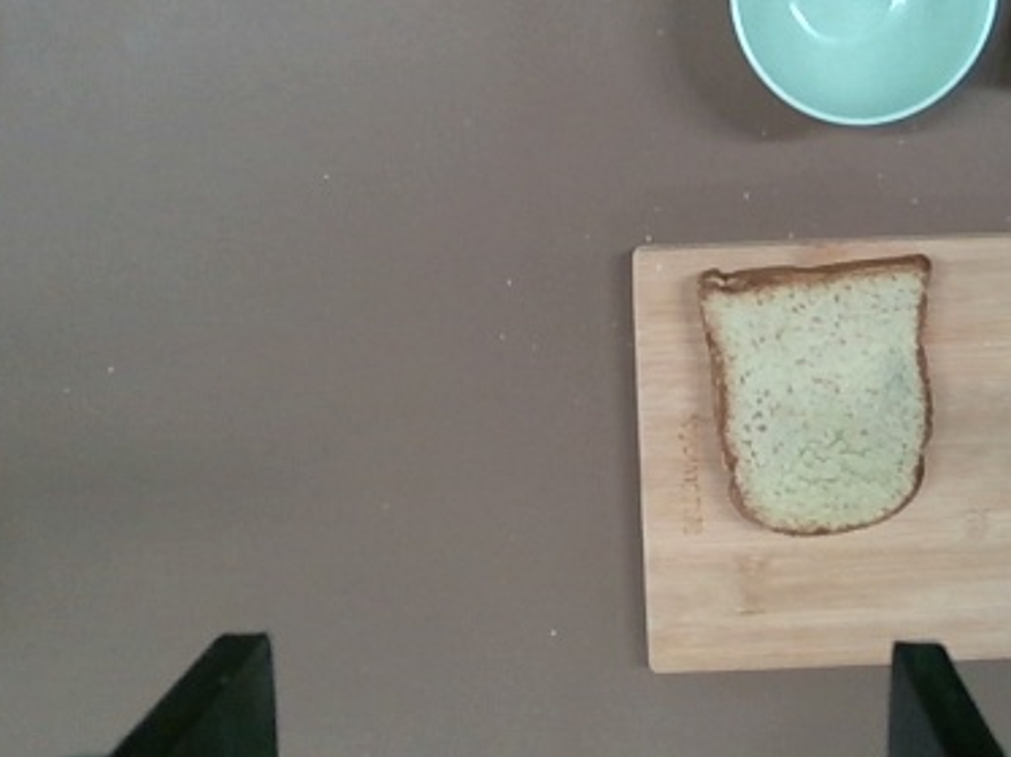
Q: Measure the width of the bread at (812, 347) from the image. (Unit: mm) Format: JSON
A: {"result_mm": 110}
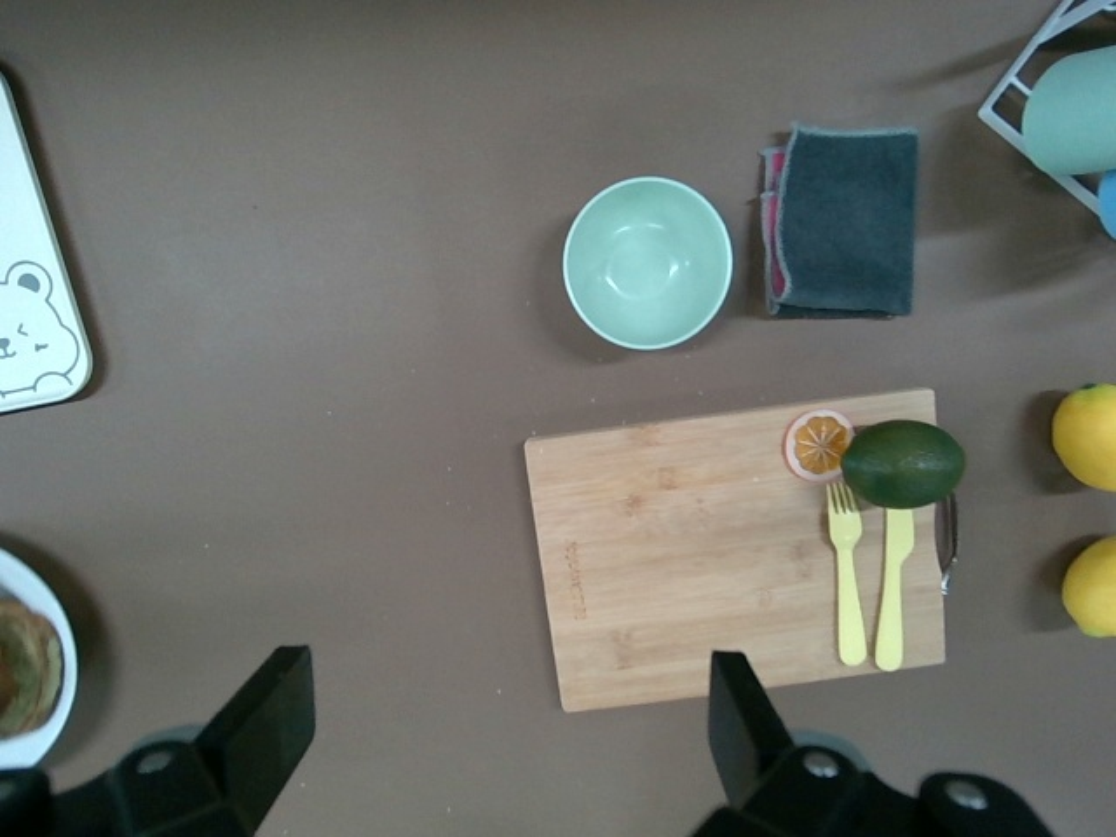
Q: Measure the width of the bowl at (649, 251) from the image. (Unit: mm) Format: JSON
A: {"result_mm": 118}
